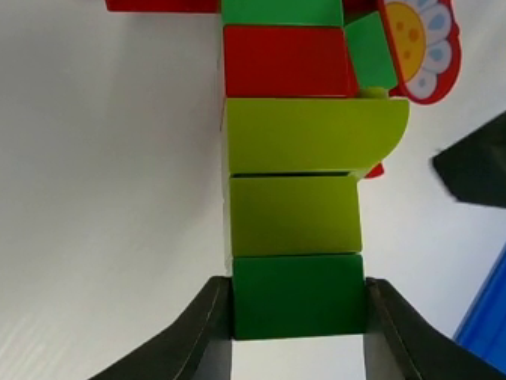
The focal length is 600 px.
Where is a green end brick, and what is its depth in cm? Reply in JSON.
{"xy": [288, 297], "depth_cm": 13.6}
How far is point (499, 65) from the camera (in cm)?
32.0
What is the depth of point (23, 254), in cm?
20.9
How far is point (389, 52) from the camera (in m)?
0.239
